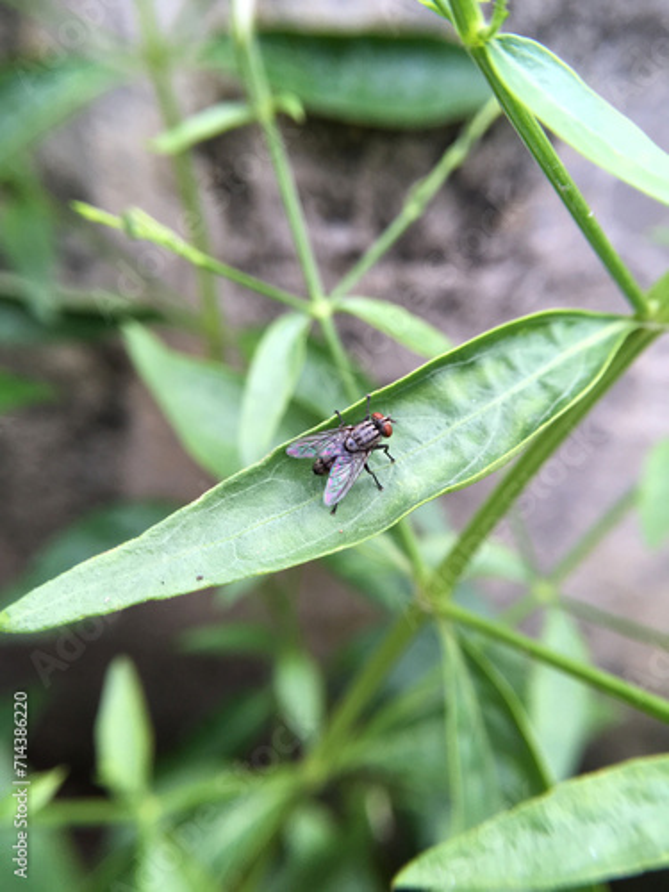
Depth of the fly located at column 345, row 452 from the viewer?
Somewhere near 0.119 m.
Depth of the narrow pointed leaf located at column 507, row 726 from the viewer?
Somewhere near 0.139 m.
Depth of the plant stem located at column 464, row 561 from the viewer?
Somewhere near 0.136 m.
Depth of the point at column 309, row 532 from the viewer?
Somewhere near 0.109 m.
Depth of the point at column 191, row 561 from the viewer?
Somewhere near 0.105 m.
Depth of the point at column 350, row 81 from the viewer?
Somewhere near 0.177 m.
